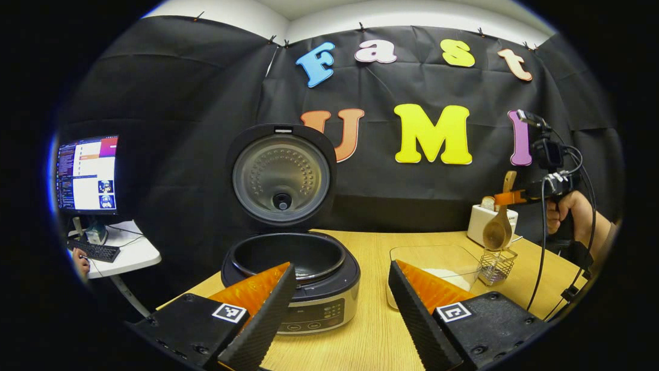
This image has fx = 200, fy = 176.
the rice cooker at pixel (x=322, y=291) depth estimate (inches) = 7.5
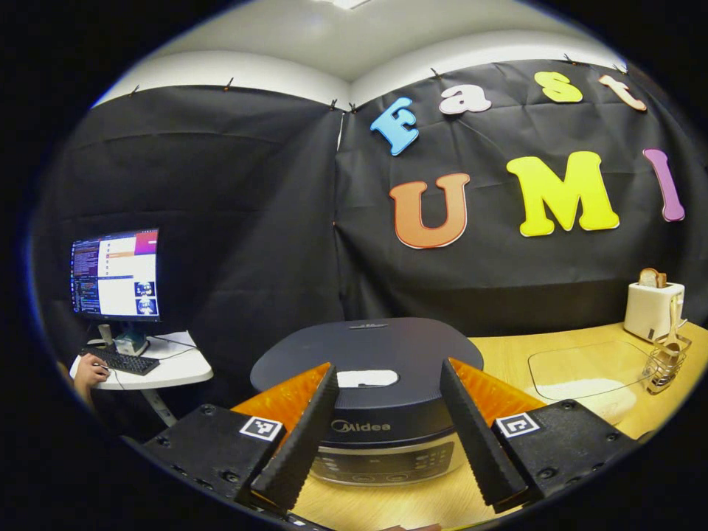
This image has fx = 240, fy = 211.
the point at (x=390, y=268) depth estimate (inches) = 32.3
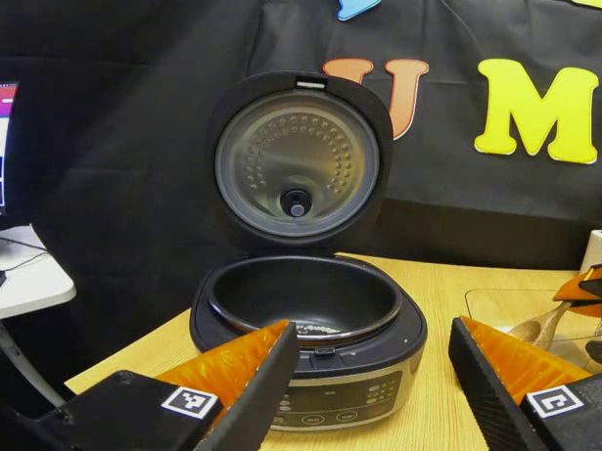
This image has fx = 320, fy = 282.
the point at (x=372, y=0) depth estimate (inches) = 28.2
